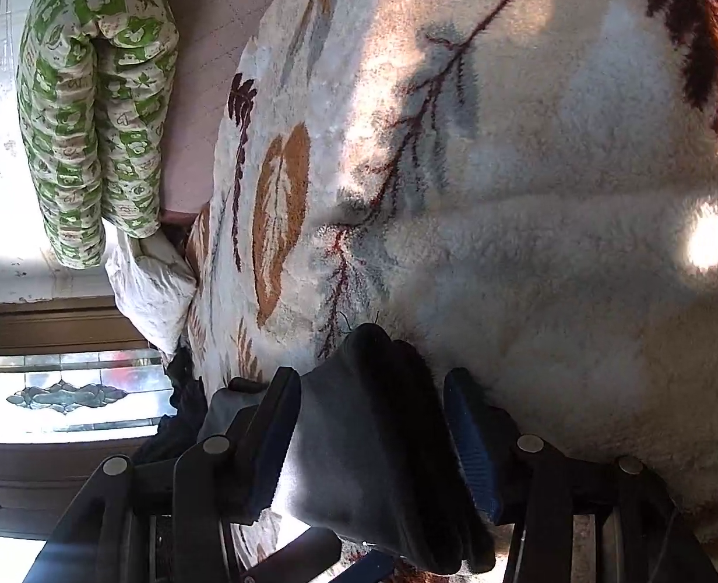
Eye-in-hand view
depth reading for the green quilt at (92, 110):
26.6 cm.
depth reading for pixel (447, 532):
9.9 cm.
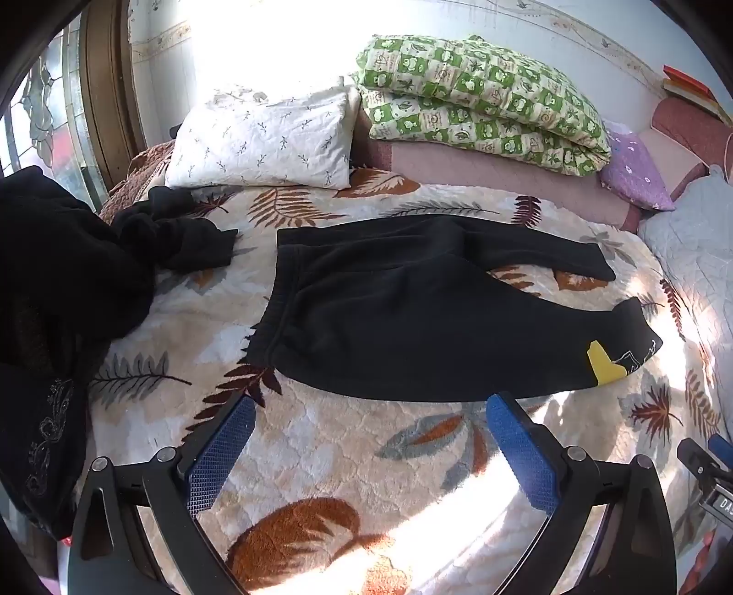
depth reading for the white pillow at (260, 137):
40.4 cm.
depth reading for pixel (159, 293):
29.0 cm.
